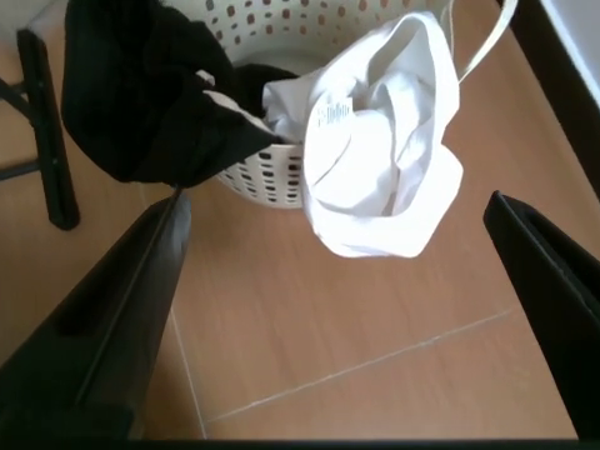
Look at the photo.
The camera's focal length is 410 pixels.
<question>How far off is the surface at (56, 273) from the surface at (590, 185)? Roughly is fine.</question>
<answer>102 cm</answer>
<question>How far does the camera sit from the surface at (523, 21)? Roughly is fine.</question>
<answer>83 cm</answer>
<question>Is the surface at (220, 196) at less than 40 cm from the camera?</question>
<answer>no</answer>
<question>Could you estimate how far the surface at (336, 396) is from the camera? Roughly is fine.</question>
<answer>67 cm</answer>
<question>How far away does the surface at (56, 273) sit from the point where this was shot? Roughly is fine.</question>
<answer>71 cm</answer>
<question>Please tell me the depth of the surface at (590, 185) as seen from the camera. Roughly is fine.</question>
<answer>80 cm</answer>
